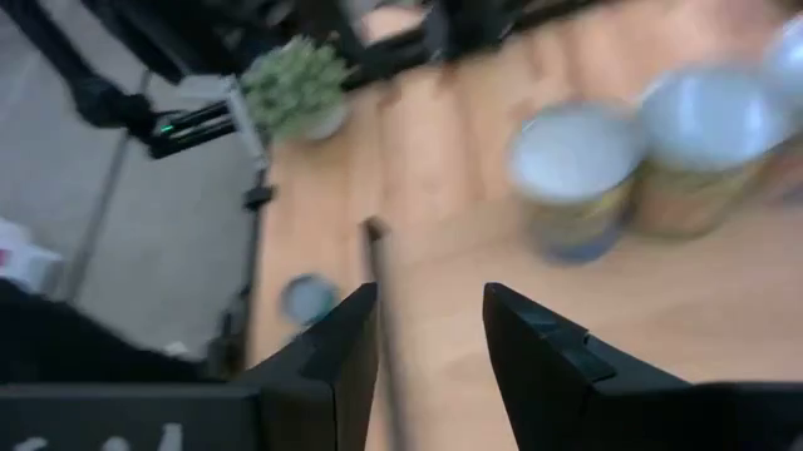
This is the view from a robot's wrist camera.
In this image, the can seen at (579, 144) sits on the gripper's right.
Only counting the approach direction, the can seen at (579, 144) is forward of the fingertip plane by 14.1 centimeters.
